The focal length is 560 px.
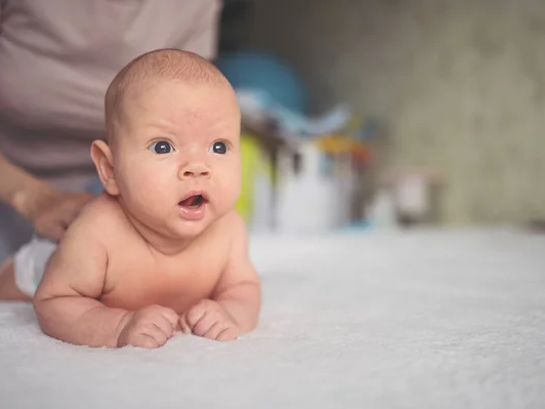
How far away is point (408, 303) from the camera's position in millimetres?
808

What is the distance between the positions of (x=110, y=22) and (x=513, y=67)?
2.74 meters

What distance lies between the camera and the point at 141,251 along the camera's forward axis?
0.63m

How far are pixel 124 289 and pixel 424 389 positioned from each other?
1.17 feet

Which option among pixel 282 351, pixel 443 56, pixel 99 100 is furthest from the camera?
pixel 443 56

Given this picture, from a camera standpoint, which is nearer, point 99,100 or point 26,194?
point 26,194

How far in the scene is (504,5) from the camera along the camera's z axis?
10.0ft

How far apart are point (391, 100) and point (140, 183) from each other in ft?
9.69

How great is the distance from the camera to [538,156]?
118 inches

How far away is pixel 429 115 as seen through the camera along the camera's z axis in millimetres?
3253

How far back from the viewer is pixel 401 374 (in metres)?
0.47

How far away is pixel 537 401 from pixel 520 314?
1.14 ft

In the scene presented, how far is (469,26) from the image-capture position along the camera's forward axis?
315cm

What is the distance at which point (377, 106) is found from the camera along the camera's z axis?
11.0ft

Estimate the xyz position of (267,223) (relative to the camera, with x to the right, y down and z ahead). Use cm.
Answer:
(-2, 10, 279)

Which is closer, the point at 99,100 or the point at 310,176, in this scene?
the point at 99,100

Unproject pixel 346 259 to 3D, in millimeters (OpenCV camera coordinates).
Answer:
(189, 141, 1425)

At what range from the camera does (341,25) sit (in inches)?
137

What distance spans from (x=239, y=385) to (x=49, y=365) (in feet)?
0.56

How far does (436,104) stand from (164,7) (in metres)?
2.59

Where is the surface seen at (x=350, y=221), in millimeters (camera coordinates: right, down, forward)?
(458, 102, 3266)

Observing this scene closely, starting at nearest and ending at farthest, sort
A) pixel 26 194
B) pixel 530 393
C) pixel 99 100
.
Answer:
pixel 530 393 < pixel 26 194 < pixel 99 100
